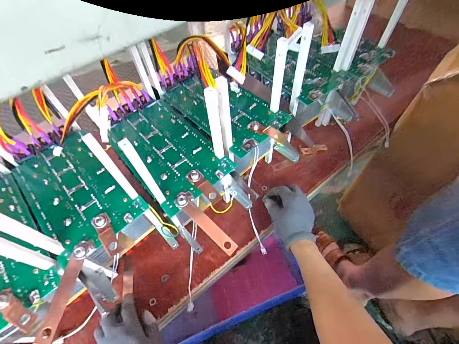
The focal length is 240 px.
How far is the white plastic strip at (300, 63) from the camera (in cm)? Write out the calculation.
Endpoints: (309, 21), (291, 112)
Real size: about 16.4 cm
Apparent size = sqrt((309 - 291)^2 + (112 - 21)^2) = 93 px
Distance from the camera = focal length * real size / apparent size = 240 * 16.4 / 93 = 42.3 cm
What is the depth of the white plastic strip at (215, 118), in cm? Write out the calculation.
Endpoints: (209, 87), (219, 158)
Real size: about 10.3 cm
Apparent size = sqrt((219 - 209)^2 + (158 - 87)^2) = 72 px
Distance from the camera = focal length * real size / apparent size = 240 * 10.3 / 72 = 34.3 cm
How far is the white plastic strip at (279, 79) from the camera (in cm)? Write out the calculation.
Endpoints: (283, 37), (274, 112)
Real size: about 12.3 cm
Apparent size = sqrt((283 - 274)^2 + (112 - 37)^2) = 76 px
Distance from the camera = focal length * real size / apparent size = 240 * 12.3 / 76 = 38.8 cm
